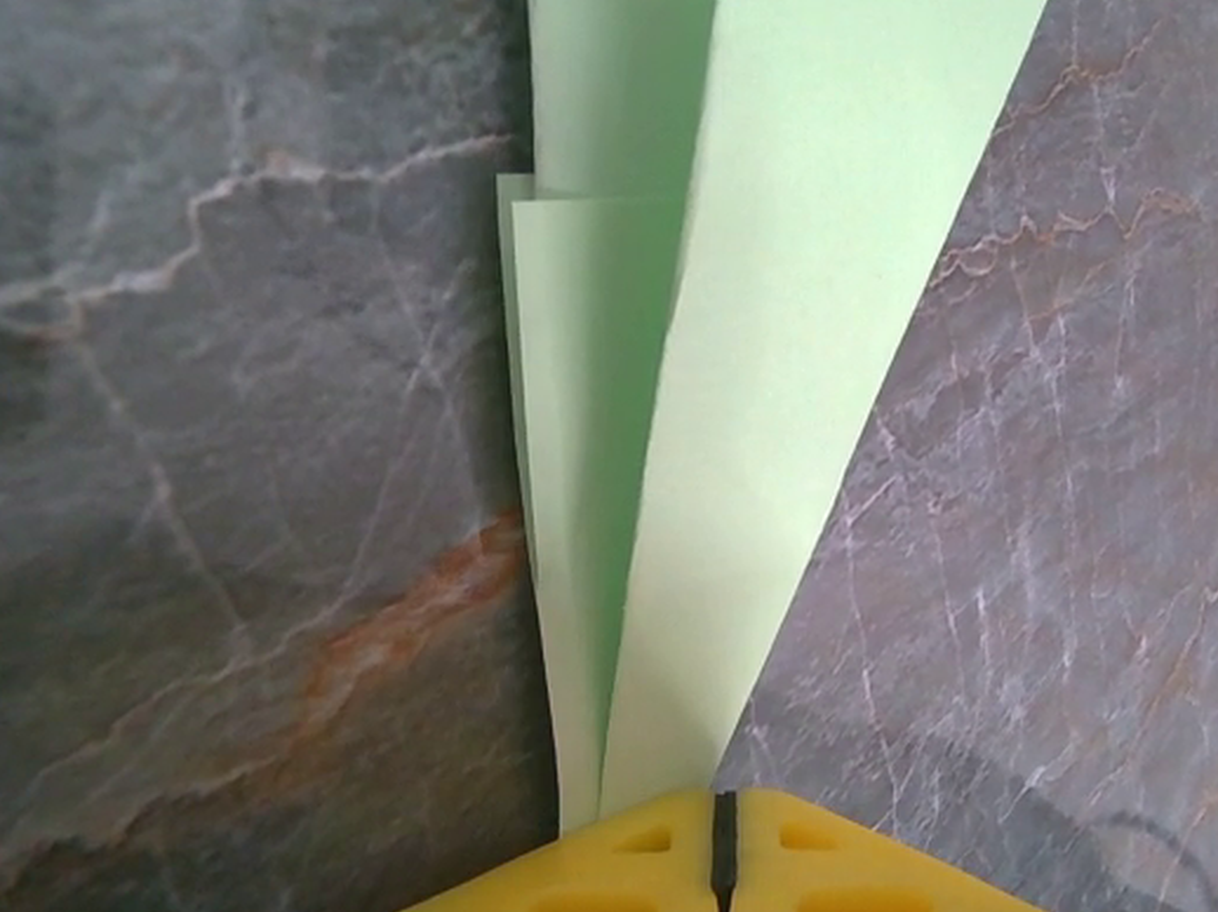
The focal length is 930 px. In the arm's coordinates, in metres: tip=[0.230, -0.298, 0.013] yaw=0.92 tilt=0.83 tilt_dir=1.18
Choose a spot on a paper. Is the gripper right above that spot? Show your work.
Paper: pixel (866, 48)
Spot straight below the gripper: (694, 824)
Offset right in the picture ≈ 0.012 m
Offset up in the picture ≈ 0.075 m
Picture right, in the arm's axes = (cos(yaw), sin(yaw)) = (cos(0.92), sin(0.92)) = (0.606, 0.796)
Picture up, in the arm's axes = (-sin(yaw), cos(yaw)) = (-0.796, 0.606)
Move = offset right × picture right + offset up × picture up = 0.012 × (0.606, 0.796) + 0.075 × (-0.796, 0.606) = (-0.052, 0.055) m
Goal = tip + move = (0.230, -0.298) + (-0.052, 0.055) = (0.178, -0.243) m
Distance to move = √((-0.052)² + 0.055²) = 0.076 m
Lined up (within 0.02 m)? 0.076 ≥ 0.02, so no
